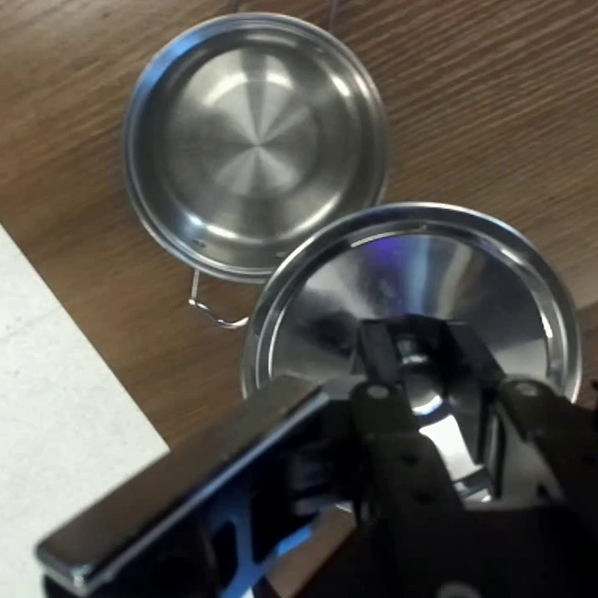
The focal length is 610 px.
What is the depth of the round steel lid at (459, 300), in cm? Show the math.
Real size ≈ 9.3 cm
Endpoints: (260, 299), (572, 302)
Size in the image = √((572 − 260)² + (302 − 299)²) = 312 px
Depth = focal length × real size ÷ size in the image = 610 × 9.3 ÷ 312 = 18.2 cm
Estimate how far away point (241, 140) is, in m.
0.241
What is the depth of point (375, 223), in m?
0.174
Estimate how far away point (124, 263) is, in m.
0.275
